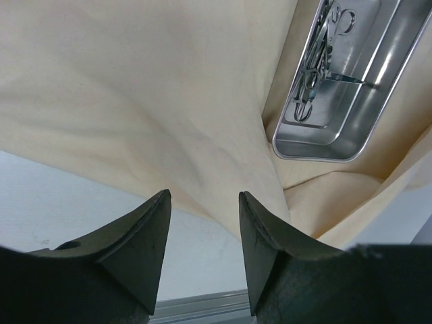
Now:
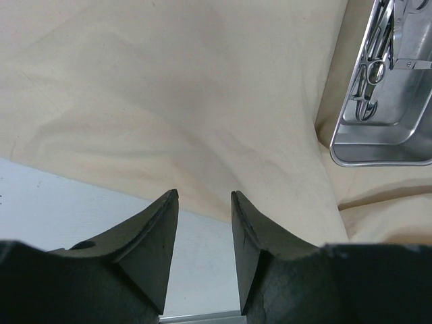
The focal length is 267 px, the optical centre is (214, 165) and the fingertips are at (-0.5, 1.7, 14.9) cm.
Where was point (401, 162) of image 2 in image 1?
[329, 159]
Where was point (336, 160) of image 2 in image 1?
[277, 154]
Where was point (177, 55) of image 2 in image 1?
[141, 37]
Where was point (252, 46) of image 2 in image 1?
[212, 41]
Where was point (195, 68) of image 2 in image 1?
[158, 52]
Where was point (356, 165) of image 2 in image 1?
[294, 158]
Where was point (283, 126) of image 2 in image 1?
[235, 119]
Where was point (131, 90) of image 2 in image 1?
[91, 65]
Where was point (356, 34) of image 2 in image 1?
[299, 44]
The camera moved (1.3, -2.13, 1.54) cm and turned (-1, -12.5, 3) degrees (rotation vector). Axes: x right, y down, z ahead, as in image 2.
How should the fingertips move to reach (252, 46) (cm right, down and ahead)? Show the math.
Same point in image 1: (212, 41)
Lens distortion: small
Without the rotation = (212, 41) rotated by (1, 12.5, -3) degrees = (264, 31)
Parallax in y = 31 − 46 = -15 px
Pixels from centre = 31 − 165 = -134 px
Depth = (focal length × move down − pixels from centre × move ahead) / parallax = (267 × (-2.13) − (-134) × 1.54) / (-15) = (-568.71 − (-206.36)) / (-15) = -362.35 / (-15) = 24.2 cm
Right of the camera = (x − centre x) × depth / focal length = (252 − 214) × 24.2 / 267 = 3.4 cm
Down from the camera = (y − centre y) × depth / focal length = (46 − 165) × 24.2 / 267 = -10.8 cm
Offset = (right, down, depth) − fingertips = (3.4, -10.8, 24.2) − (-0.5, 1.7, 14.9) = (3.9, -12.5, 9.3) cm
If I closed now, would that point be between the fingertips? no
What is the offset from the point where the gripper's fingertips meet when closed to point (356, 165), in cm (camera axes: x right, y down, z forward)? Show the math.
Same point in image 1: (294, 158)
Lens distortion: small
Without the rotation = (294, 158) rotated by (1, 12.5, -3) degrees = (362, 146)
Parallax in y = 146 − 165 = -19 px
Pixels from centre = 146 − 165 = -19 px
Depth = (focal length × move down − pixels from centre × move ahead) / parallax = (267 × (-2.13) − (-19) × 1.54) / (-19) = (-568.71 − (-29.26)) / (-19) = -539.45 / (-19) = 28.4 cm
Right of the camera ≈ 15.3 cm
Down from the camera ≈ 0.0 cm
Offset = (right, down, depth) − fingertips = (15.3, 0.0, 28.4) − (-0.5, 1.7, 14.9) = (15.8, -1.7, 13.5) cm
If I closed now, would that point be between the fingertips? no
